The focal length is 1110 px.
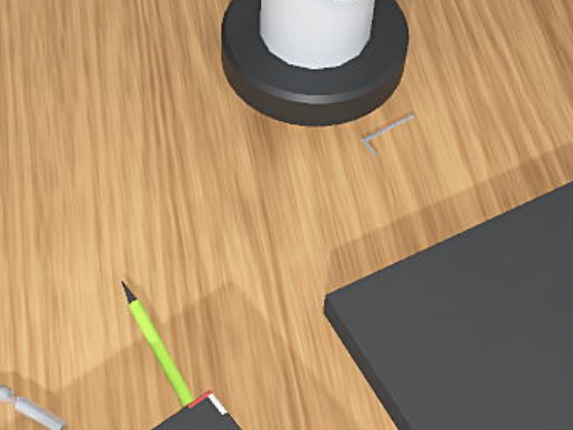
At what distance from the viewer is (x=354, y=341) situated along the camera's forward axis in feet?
2.33

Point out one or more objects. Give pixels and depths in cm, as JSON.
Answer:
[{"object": "pen", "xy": [158, 349], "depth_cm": 71.6}]

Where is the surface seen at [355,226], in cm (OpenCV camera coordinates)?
(4.8, 0.8, 78.4)

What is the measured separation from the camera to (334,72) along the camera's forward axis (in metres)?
0.82

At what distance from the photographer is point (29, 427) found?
69.1 centimetres

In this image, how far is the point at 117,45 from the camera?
2.862 feet

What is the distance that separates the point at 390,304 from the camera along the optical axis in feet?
2.37

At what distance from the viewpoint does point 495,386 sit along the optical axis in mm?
693

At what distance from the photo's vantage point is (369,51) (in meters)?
0.83

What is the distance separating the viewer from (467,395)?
2.260ft
